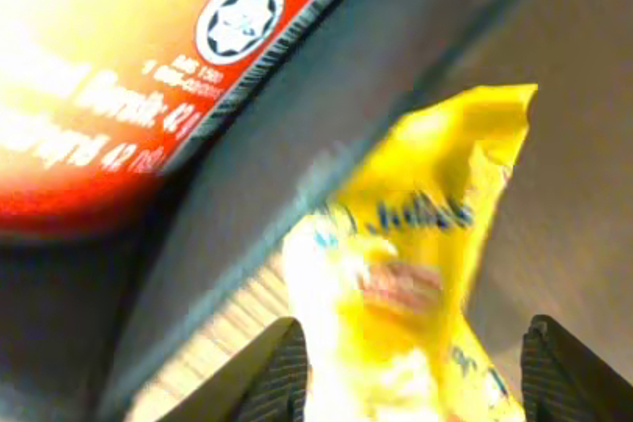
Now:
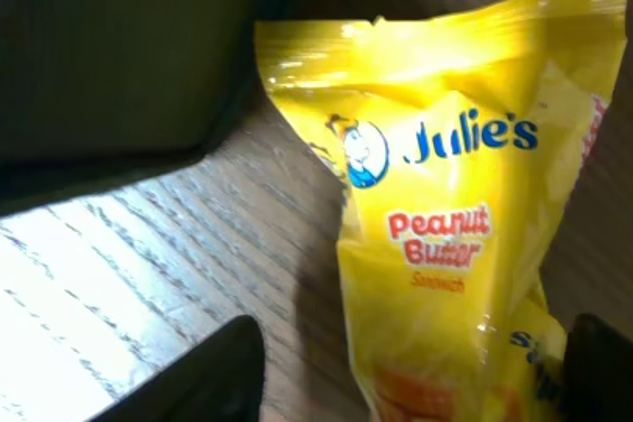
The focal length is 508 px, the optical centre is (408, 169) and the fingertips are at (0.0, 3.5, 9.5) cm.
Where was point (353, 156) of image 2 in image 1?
[322, 227]
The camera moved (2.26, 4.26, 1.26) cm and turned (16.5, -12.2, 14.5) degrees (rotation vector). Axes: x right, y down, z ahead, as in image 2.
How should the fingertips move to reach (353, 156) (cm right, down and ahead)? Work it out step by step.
Same point in image 1: (322, 227)
Lens distortion: small
With the camera's turn undone = (322, 227) rotated by (-16.5, 12.2, -14.5) degrees = (466, 390)
Shift in y = 390 - 156 = 234 px
Pixels from centre = 390 - 169 = 221 px
Depth = (focal length * move down - pixels from centre * move ahead) / shift = (508 * 4.26 - 221 * 1.26) / 234 = (2164.08 - 278.46) / 234 = 1885.62 / 234 = 8.1 cm
Right of the camera = (x - centre x) * depth / focal length = (353 - 408) * 8.1 / 508 = -0.9 cm
Down from the camera = (y - centre y) * depth / focal length = (156 - 169) * 8.1 / 508 = -0.2 cm
Offset = (right, down, depth) - fingertips = (-0.9, -0.2, 8.1) - (0.0, 3.5, 9.5) = (-0.9, -3.7, -1.4) cm
Is that point where the fingertips would close? no
